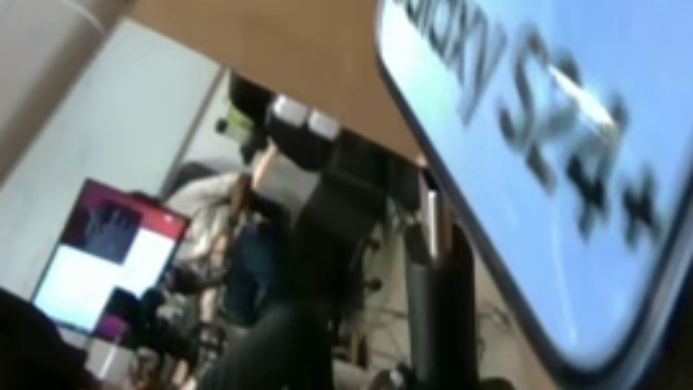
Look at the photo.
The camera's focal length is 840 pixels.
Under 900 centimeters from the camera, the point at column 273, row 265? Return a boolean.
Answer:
True
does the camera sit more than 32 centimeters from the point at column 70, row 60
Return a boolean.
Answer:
False
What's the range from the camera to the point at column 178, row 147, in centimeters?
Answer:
Roughly 383.7 centimeters
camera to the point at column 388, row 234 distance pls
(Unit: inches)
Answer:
Roughly 143.8 inches
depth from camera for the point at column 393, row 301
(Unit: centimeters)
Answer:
Roughly 347.7 centimeters
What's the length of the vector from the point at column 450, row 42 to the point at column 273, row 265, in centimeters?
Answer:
Roughly 359.3 centimeters
